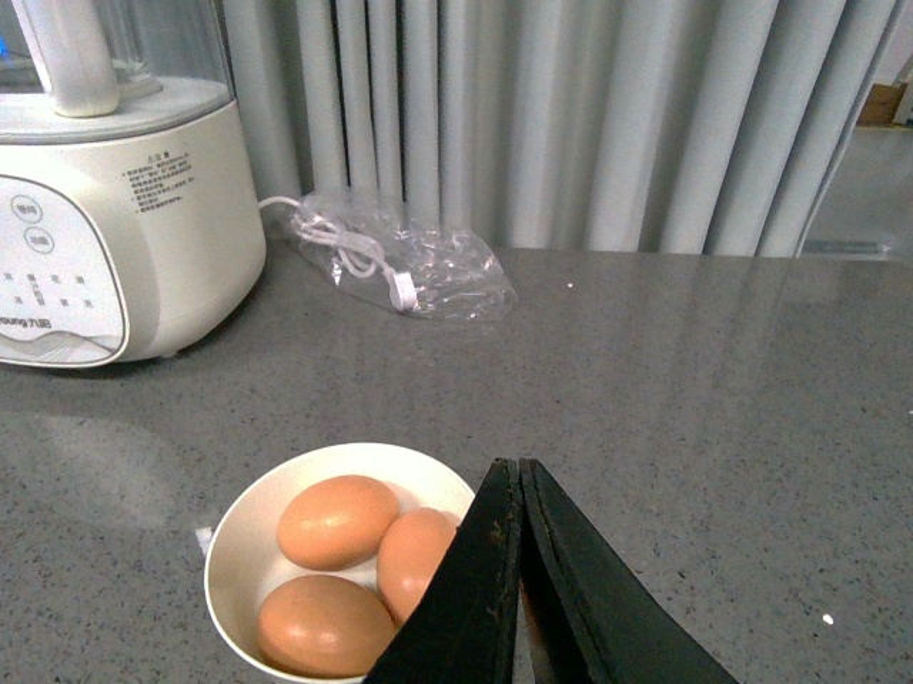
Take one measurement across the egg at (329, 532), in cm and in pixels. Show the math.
Physical size: about 4.7 cm
Edges: (309, 568), (362, 477)
Apparent size = sqrt((362 - 309)^2 + (568 - 477)^2) = 105 px
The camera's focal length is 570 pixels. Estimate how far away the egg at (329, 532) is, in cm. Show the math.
Distance = focal length * physical size / apparent size = 570 * 4.7 / 105 = 25.5 cm
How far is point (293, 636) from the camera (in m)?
0.213
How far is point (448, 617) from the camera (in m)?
0.064
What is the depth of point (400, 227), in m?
0.551
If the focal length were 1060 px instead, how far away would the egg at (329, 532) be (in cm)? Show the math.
Distance = focal length * physical size / apparent size = 1060 * 4.7 / 105 = 47.4 cm
